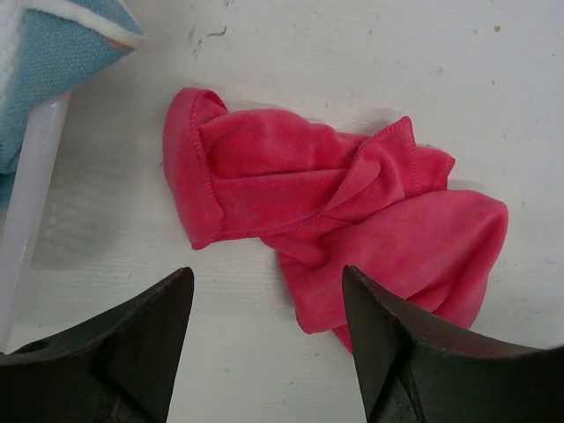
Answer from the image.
(1) hand lined up w/ the cloth at (333, 198) to within 0.047 m?
Solution: no
(2) With 0.08 m more along my pointing direction, would I still be short of the cloth at (333, 198)?
Solution: yes
